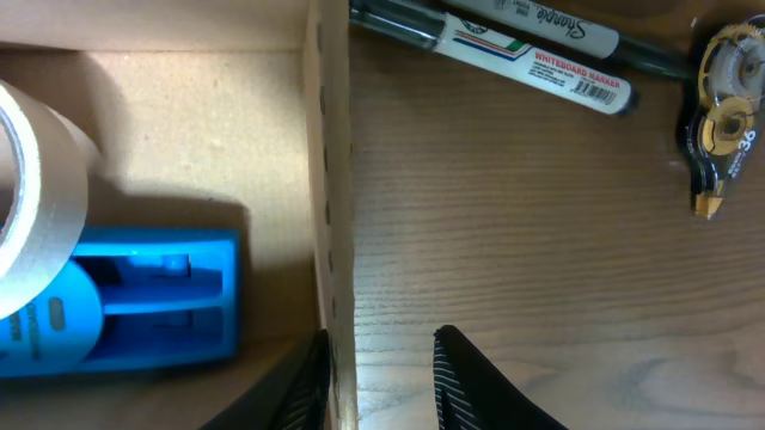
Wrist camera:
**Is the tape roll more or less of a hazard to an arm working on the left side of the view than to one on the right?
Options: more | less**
more

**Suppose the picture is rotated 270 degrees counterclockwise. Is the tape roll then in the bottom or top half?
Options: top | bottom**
top

